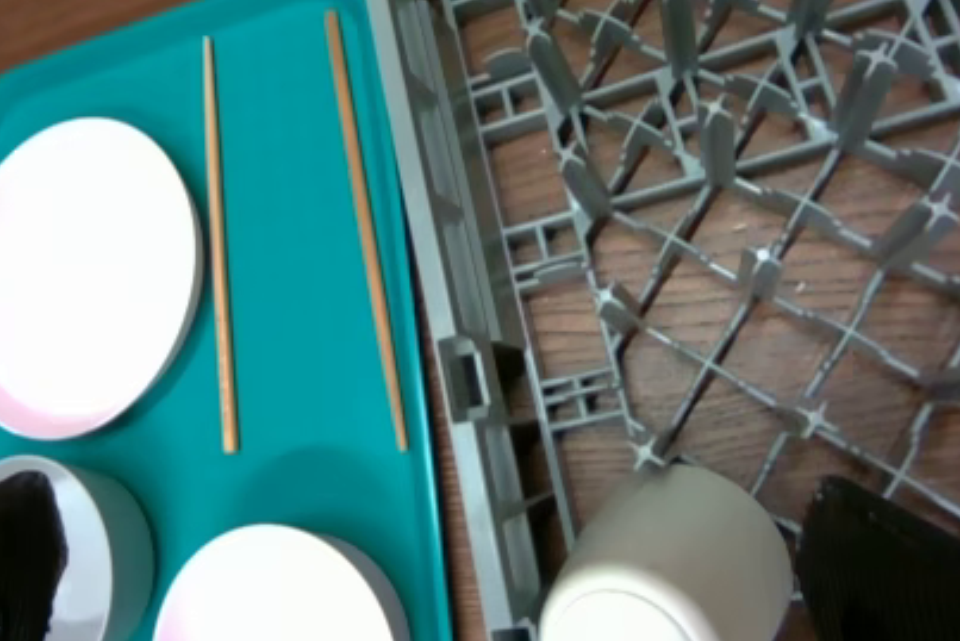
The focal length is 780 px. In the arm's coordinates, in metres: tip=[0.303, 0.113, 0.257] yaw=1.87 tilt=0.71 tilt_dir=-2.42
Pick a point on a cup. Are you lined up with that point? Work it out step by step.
Cup: at (668, 570)
Spot straight below the gripper: (627, 430)
Gap right in the picture ≈ 0.019 m
Gap up in the picture ≈ -0.035 m
Picture right, in the arm's axes = (cos(yaw), sin(yaw)) = (cos(1.87), sin(1.87)) = (-0.295, 0.956)
Picture up, in the arm's axes = (-sin(yaw), cos(yaw)) = (-0.956, -0.295)
Move = gap right * picture right + gap up * picture up = 0.019 * (-0.295, 0.956) + (-0.035) * (-0.956, -0.295) = (0.028, 0.028) m
Goal = tip + move = (0.303, 0.113) + (0.028, 0.028) = (0.331, 0.141) m
Distance to move = sqrt(0.028^2 + 0.028^2) = 0.040 m
Lined up (within 0.02 m)? 0.040 >= 0.02, so no
